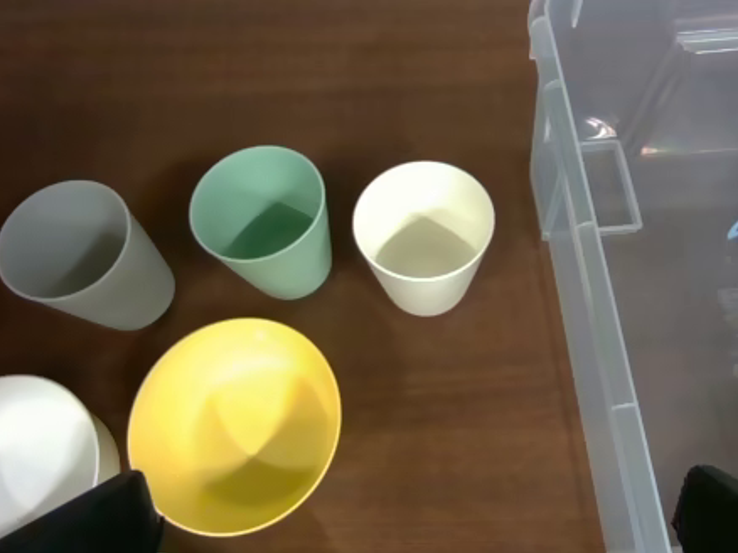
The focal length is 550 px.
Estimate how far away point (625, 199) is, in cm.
39.9
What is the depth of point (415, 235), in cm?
37.2
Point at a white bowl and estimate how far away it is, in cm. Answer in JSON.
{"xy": [10, 449], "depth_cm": 33.9}
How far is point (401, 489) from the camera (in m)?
0.331
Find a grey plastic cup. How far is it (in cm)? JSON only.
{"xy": [78, 260], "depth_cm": 35.0}
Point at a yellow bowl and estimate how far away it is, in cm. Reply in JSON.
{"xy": [236, 420], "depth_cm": 34.5}
